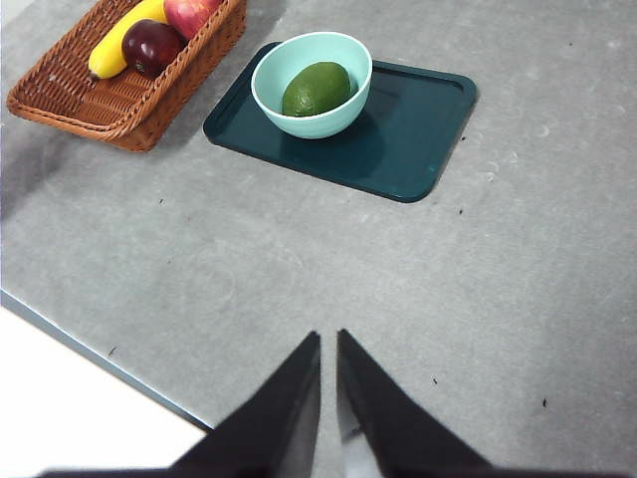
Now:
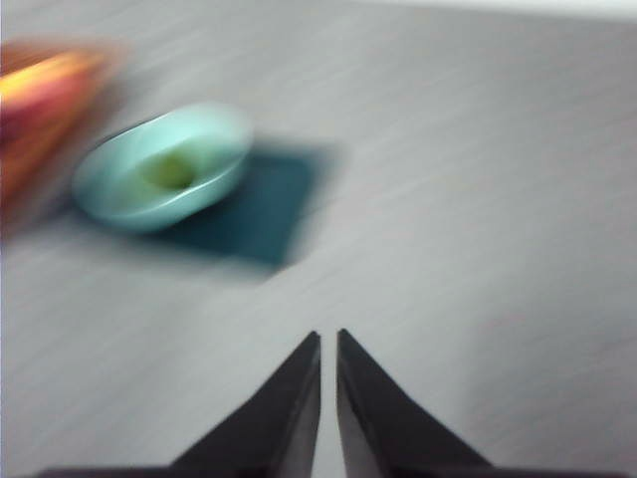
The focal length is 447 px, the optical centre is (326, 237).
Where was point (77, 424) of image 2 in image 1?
[224, 312]
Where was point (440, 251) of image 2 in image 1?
[599, 201]
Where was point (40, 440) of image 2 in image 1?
[193, 320]
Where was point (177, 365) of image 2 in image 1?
[311, 277]
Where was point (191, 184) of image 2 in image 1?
[333, 104]
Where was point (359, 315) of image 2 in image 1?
[495, 256]
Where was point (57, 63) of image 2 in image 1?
out of view
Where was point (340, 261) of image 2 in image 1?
[481, 199]
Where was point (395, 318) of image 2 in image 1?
[535, 265]
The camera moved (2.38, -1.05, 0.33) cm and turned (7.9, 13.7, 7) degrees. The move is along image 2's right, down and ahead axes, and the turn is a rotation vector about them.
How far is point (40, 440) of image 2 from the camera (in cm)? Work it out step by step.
In image 1: (193, 320)
Lens distortion: small
Corrected for the turn = (193, 320) rotated by (-7.9, -13.7, -7) degrees = (74, 425)
Shift in x = 74 - 40 = 34 px
Pixels from centre = 74 - 326 = -252 px
Depth = (focal length · move right - pixels from centre · move ahead) / shift = (447 · 2.38 - (-252) · 0.33) / 34 = (1063.86 - (-83.16)) / 34 = 1147.02 / 34 = 33.7 cm
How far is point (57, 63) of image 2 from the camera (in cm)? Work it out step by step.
In image 1: out of view, so can't triangulate
Estimated depth ≈ 51.4 cm
